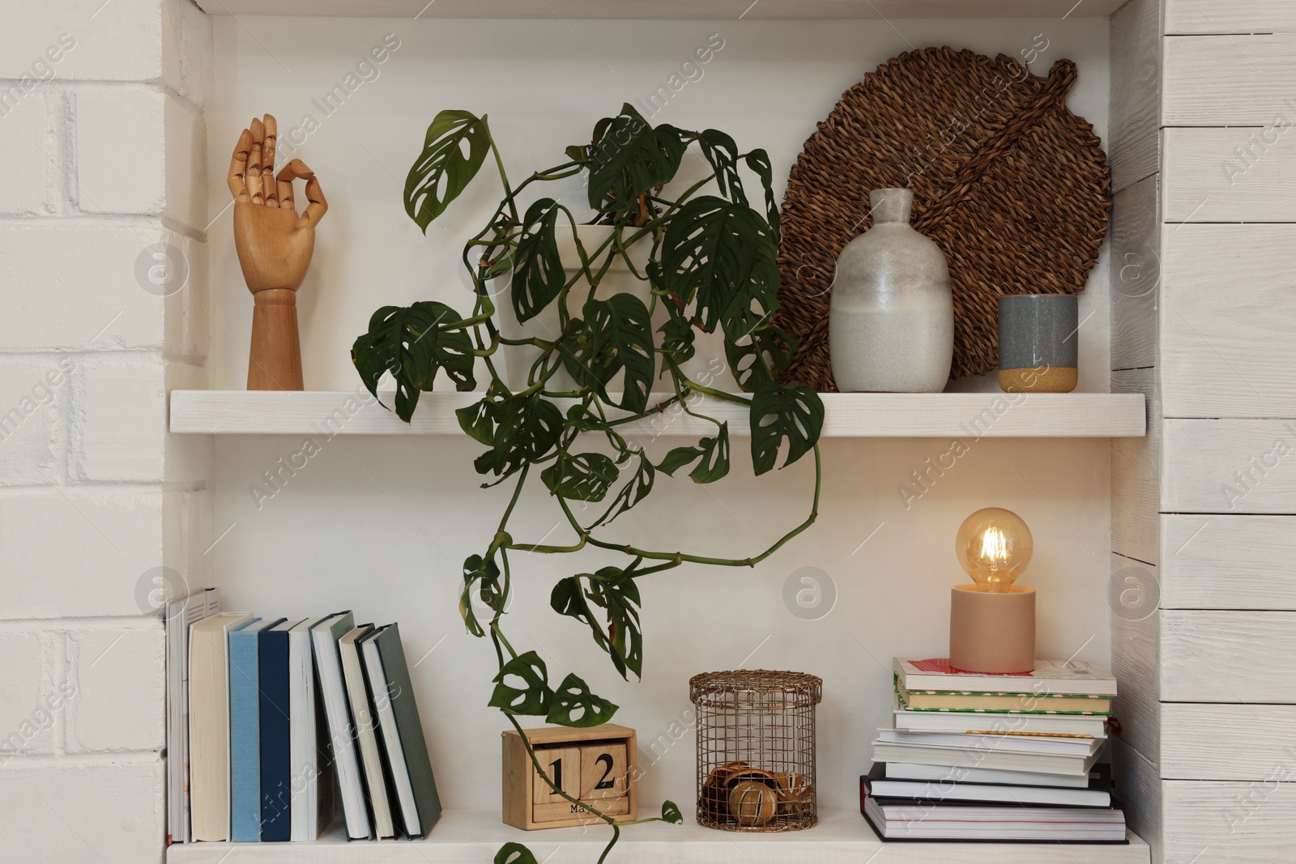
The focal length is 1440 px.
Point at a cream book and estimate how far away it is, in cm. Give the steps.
Pixel: (211, 723)
Endpoints: (207, 840), (215, 615)
Size in pixels = √((215 - 207)² + (840 - 615)²) = 225 px
True size ≈ 20.6 cm
Distance from the camera = focal length · true size / size in pixels = 1440 · 20.6 / 225 = 131.8 cm
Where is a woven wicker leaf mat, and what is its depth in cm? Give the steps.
Pixel: (962, 192)
Endpoints: (781, 270), (1092, 127)
Size in pixels = √((1092 - 781)² + (270 - 127)²) = 342 px
True size ≈ 33.7 cm
Distance from the camera = focal length · true size / size in pixels = 1440 · 33.7 / 342 = 141.9 cm
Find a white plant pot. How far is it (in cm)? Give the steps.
Pixel: (609, 285)
Endpoints: (496, 298), (723, 339)
Size in pixels = √((723 - 496)² + (339 - 298)²) = 231 px
True size ≈ 21.4 cm
Distance from the camera = focal length · true size / size in pixels = 1440 · 21.4 / 231 = 133.4 cm
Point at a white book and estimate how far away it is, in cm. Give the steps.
Pixel: (179, 702)
Endpoints: (172, 842), (194, 591)
Size in pixels = √((194 - 172)² + (842 - 591)²) = 252 px
True size ≈ 23.0 cm
Distance from the camera = focal length · true size / size in pixels = 1440 · 23.0 / 252 = 131.4 cm
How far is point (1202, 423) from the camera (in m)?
1.297
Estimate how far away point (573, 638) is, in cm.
144.6
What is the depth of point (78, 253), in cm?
130.8
